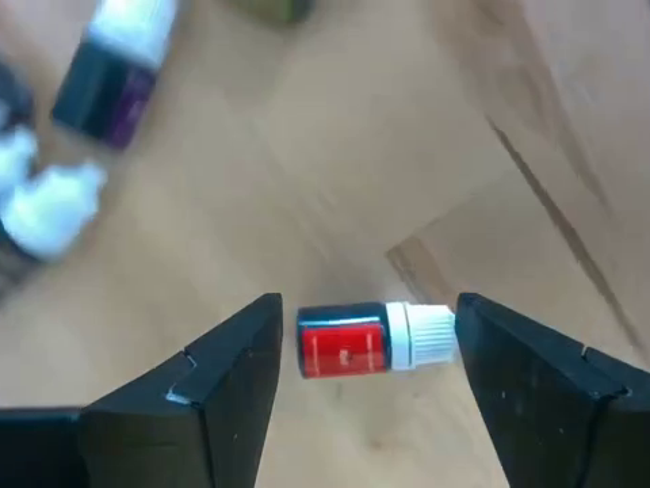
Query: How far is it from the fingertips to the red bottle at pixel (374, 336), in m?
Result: Roughly 0.008 m.
